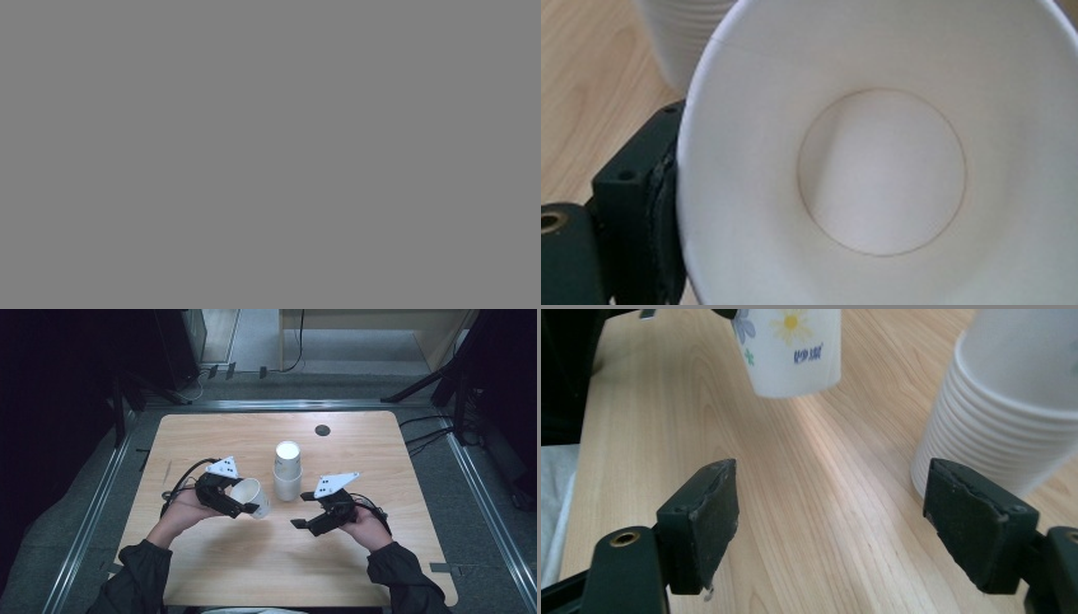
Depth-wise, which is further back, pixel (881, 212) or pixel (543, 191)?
Pixel (543, 191)

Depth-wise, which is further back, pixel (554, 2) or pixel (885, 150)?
Pixel (554, 2)

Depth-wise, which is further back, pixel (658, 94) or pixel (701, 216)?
Pixel (658, 94)

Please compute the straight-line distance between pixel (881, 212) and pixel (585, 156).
16.6 cm

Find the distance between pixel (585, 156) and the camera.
21.7 cm

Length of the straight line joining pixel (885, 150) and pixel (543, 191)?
17.5 cm

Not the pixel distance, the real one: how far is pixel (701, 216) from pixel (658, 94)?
17.3 cm

